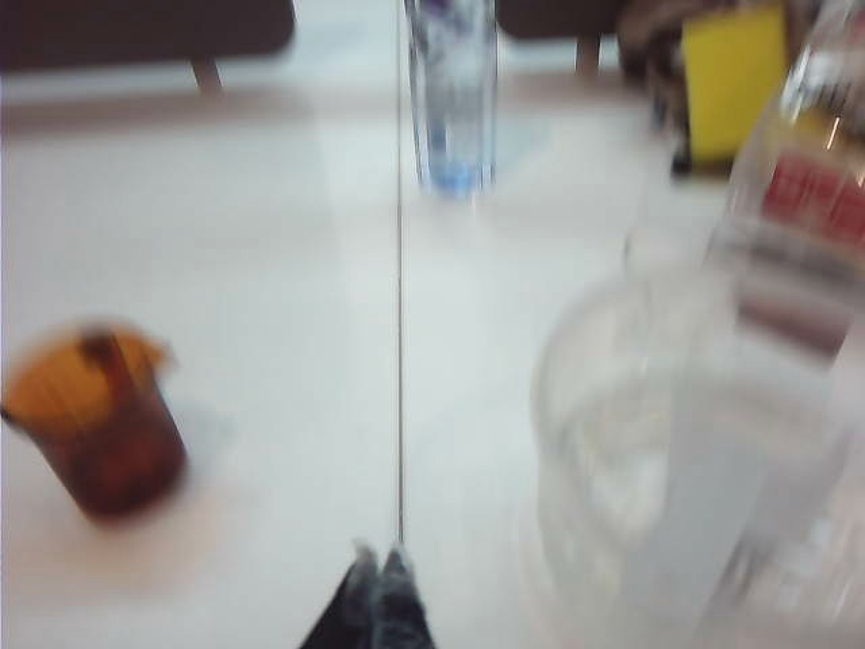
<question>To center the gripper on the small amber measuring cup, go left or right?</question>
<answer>Left</answer>
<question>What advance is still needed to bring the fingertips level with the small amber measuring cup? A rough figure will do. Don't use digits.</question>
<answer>Twelve centimetres</answer>
